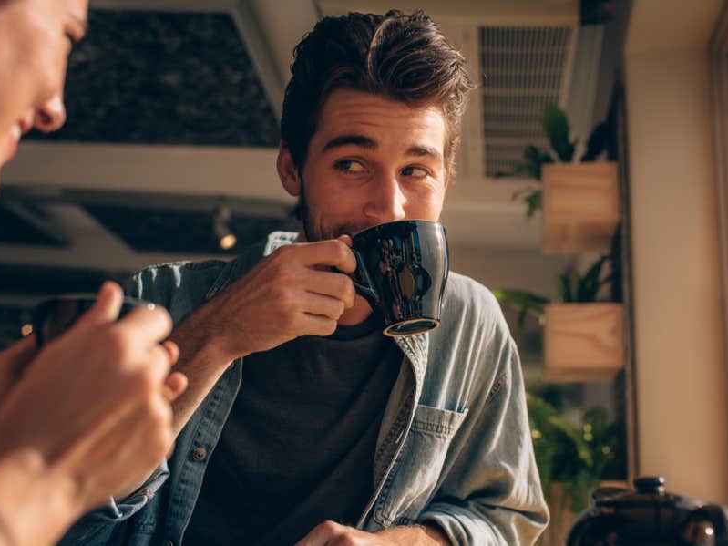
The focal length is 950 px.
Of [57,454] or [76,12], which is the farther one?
[76,12]

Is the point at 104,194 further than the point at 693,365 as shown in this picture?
Yes

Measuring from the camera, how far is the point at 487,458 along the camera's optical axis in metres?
1.41

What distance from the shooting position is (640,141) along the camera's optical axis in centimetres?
327

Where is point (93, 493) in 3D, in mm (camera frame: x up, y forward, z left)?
(-140, 596, 171)

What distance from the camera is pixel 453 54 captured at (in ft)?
4.99

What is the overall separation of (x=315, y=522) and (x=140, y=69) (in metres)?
4.23

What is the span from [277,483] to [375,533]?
251 millimetres

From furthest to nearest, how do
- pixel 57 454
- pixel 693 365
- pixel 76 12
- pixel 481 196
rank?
1. pixel 481 196
2. pixel 693 365
3. pixel 76 12
4. pixel 57 454

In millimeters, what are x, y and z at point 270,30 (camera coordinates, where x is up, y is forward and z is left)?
(1214, 4756, 471)

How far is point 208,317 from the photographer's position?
1.20m

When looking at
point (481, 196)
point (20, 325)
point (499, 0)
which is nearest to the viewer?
point (499, 0)

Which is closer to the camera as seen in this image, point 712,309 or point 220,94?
point 712,309

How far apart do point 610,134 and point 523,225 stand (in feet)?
12.6

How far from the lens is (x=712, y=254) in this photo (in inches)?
122

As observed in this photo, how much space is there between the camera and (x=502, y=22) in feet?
13.4

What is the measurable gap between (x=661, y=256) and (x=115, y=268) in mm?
7243

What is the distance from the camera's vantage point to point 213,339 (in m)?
1.17

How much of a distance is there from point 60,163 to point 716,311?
16.7 feet

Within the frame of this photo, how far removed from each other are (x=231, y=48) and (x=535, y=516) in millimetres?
3834

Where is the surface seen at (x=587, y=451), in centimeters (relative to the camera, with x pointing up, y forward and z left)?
(-64, 346, -80)

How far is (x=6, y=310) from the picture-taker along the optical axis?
12.3 meters

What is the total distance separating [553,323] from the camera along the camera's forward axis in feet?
10.8
